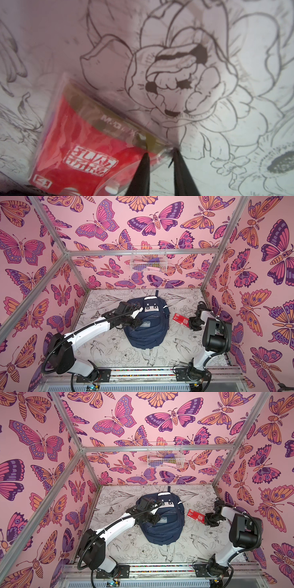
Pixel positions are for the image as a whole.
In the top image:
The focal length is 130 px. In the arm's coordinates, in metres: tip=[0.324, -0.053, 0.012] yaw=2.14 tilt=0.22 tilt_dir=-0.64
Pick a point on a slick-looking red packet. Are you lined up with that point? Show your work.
Slick-looking red packet: pixel (82, 143)
Going straight down, the gripper lands at: (160, 155)
Error right in the picture: about -0.055 m
Error up in the picture: about 0.009 m
Picture right, in the arm's axes = (cos(yaw), sin(yaw)) = (cos(2.14), sin(2.14)) = (-0.539, 0.842)
Picture up, in the arm's axes = (-sin(yaw), cos(yaw)) = (-0.842, -0.539)
Move = error right * picture right + error up * picture up = -0.055 * (-0.539, 0.842) + 0.009 * (-0.842, -0.539) = (0.022, -0.051) m
Goal = tip + move = (0.324, -0.053) + (0.022, -0.051) = (0.346, -0.104) m
Length of the move = sqrt(0.022^2 + (-0.051)^2) = 0.056 m
Lined up (within 0.02 m)? 0.056 >= 0.02, so no
